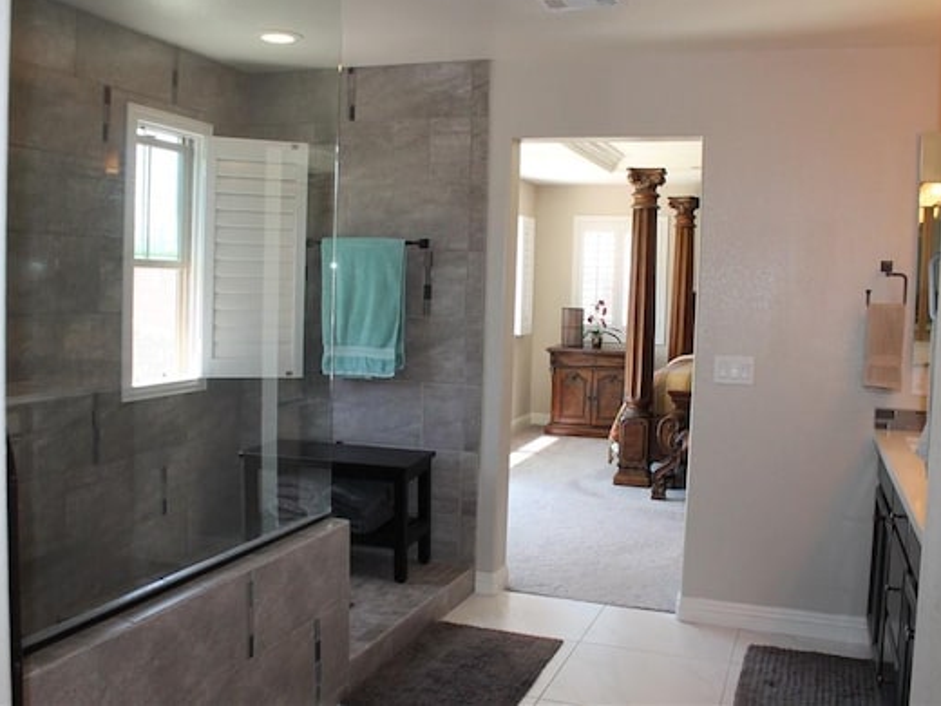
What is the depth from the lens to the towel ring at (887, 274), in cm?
373.6
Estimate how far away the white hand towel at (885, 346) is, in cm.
368.2
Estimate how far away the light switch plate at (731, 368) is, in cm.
393.6
